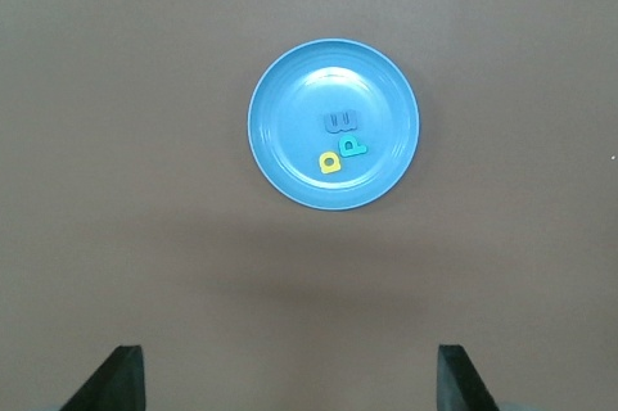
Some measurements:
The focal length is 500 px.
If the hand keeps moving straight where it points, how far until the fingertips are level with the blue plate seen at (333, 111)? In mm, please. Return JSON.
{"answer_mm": 439}
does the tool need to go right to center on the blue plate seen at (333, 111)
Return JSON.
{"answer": true}
